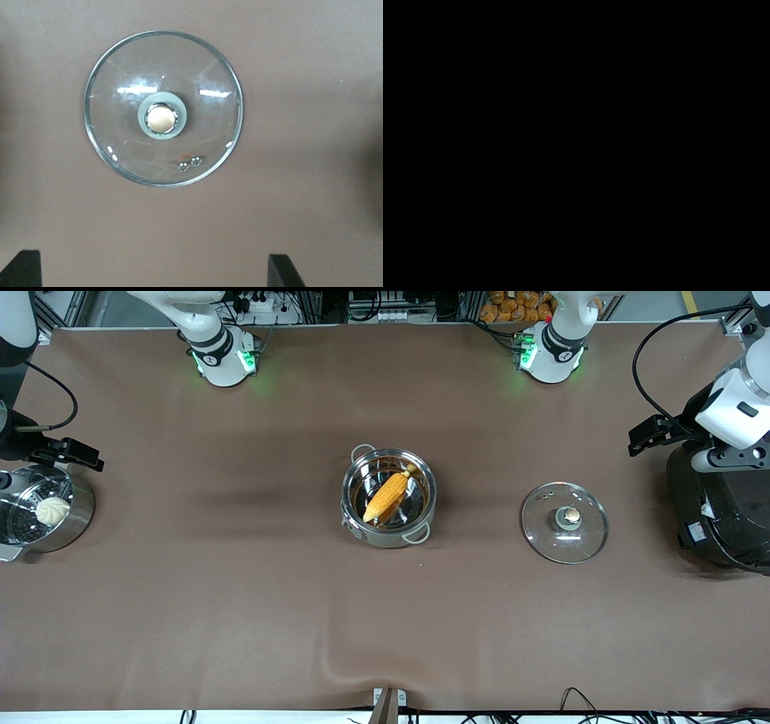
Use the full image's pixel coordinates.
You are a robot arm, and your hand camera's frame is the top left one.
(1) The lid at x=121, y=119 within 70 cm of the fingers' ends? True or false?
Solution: True
